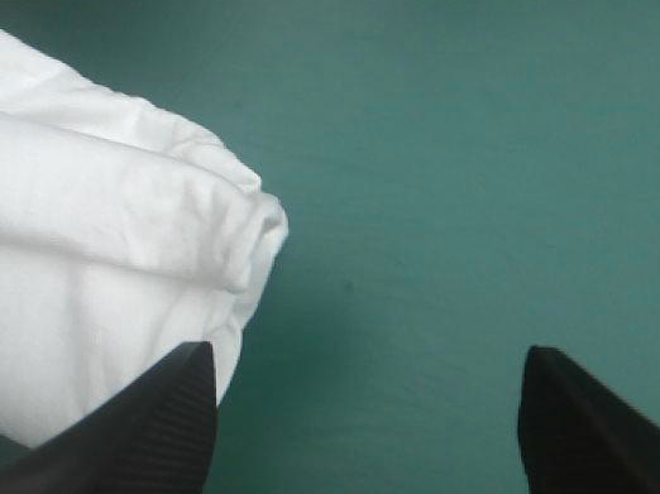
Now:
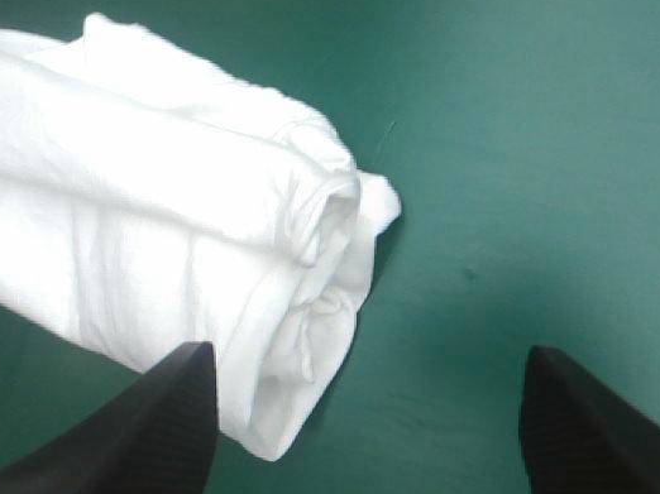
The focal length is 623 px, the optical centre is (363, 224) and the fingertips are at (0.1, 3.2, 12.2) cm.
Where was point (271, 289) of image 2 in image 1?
[184, 320]
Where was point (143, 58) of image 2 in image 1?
out of view
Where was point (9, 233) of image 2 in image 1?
out of view
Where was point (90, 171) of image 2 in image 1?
out of view
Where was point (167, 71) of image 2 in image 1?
[12, 71]
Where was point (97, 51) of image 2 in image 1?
out of view
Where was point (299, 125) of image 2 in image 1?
[198, 143]
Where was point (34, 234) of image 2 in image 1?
out of view
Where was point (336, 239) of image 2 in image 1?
[253, 261]
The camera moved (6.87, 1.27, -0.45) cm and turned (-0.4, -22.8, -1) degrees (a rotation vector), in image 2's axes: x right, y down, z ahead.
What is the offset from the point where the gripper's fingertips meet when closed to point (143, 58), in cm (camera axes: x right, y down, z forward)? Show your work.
In image 1: out of view, so can't triangulate
Estimated depth: about 28.0 cm
Right of the camera = (x - centre x) * depth / focal length = (143 - 363) * 28.0 / 623 = -9.9 cm
Down from the camera = (y - centre y) * depth / focal length = (58 - 224) * 28.0 / 623 = -7.5 cm
From the fingertips = (right, down, depth) - fingertips = (-9.9, -7.5, 28.0) - (0.1, 3.2, 12.2) = (-10.0, -10.7, 15.8) cm
Would closing now pinch that exact spot? no
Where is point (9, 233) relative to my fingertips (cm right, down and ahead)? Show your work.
In image 1: out of view, so can't triangulate
Estimated depth: about 28.0 cm
Right of the camera: about -15.7 cm
Down from the camera: about 0.4 cm
From the fingertips = (right, down, depth) - fingertips = (-15.7, 0.4, 28.0) - (0.1, 3.2, 12.2) = (-15.8, -2.8, 15.8) cm
Would closing now pinch that exact spot? no
